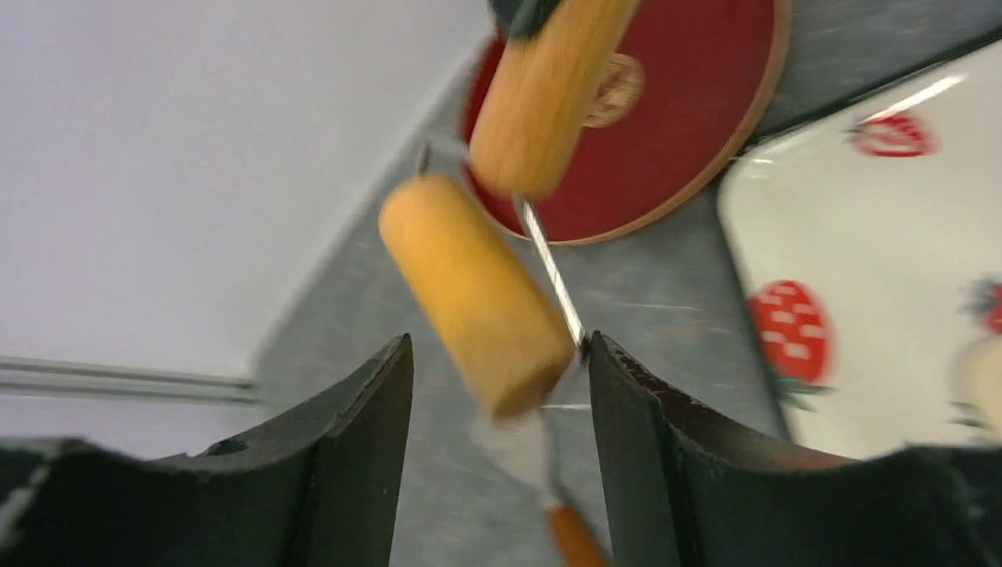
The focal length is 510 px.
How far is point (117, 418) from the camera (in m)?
0.61
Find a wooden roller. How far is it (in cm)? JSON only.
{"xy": [492, 313], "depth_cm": 16.1}
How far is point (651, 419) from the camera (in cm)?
8.9
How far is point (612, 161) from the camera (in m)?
0.43
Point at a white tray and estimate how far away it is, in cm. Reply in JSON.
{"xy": [860, 200], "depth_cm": 31.3}
